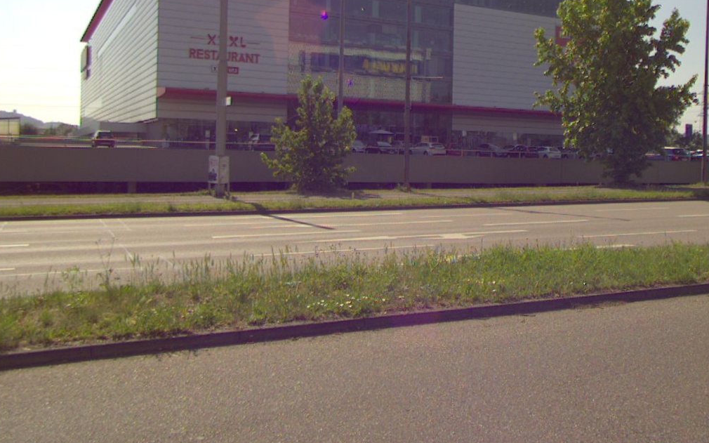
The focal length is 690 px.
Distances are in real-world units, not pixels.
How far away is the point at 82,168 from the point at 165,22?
5591cm

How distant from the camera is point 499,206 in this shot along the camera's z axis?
19433mm

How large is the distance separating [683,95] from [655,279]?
2780 cm

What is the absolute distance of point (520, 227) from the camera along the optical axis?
13460 mm

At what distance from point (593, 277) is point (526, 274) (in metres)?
0.66

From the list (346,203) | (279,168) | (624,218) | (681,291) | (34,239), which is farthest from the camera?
(279,168)

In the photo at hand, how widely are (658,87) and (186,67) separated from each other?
201 feet

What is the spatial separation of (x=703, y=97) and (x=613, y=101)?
4735 millimetres

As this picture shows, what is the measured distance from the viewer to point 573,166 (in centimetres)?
3729

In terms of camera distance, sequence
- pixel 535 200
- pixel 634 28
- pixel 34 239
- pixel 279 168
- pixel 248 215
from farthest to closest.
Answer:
pixel 634 28, pixel 279 168, pixel 535 200, pixel 248 215, pixel 34 239

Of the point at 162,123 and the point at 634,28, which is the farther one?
the point at 162,123

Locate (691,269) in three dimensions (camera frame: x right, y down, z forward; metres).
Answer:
(3.58, 0.48, 7.31)

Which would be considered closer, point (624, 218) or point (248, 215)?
point (624, 218)

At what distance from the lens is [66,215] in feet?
55.9

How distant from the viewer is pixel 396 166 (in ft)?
107

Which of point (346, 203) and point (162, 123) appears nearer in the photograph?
point (346, 203)

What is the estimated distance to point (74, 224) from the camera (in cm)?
1496

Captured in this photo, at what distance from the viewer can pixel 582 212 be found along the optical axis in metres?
17.1

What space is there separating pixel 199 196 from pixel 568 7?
19.4m

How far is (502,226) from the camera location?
45.1ft

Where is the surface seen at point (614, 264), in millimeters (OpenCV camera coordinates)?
(2728, 428, 7235)

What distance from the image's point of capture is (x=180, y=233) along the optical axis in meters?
13.0

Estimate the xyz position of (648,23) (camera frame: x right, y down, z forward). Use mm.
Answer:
(12996, -8360, 29376)
